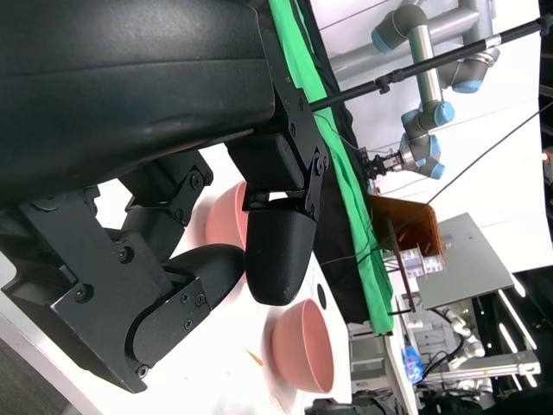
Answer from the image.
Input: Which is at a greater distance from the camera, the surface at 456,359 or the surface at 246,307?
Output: the surface at 456,359
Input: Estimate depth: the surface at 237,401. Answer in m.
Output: 0.34 metres
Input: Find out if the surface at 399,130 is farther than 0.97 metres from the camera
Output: yep
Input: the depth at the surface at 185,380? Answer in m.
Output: 0.28 metres
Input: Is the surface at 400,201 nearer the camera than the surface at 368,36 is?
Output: yep
